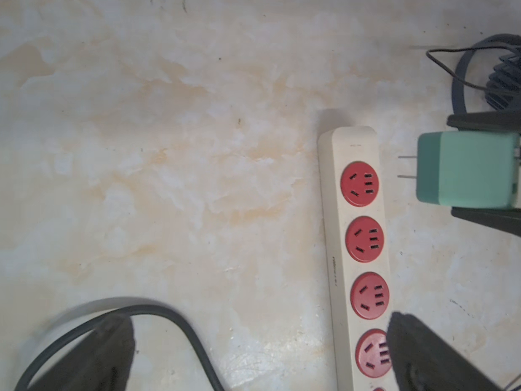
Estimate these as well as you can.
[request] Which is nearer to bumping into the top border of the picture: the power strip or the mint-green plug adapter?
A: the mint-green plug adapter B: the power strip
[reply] A: the mint-green plug adapter
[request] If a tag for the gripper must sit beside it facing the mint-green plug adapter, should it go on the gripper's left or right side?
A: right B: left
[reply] A: right
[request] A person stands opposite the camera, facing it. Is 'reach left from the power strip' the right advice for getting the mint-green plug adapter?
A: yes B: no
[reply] A: yes
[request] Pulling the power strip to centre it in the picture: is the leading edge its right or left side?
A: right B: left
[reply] B: left
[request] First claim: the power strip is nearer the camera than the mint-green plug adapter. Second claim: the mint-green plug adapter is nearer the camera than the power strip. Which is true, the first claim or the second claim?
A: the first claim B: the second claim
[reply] B: the second claim
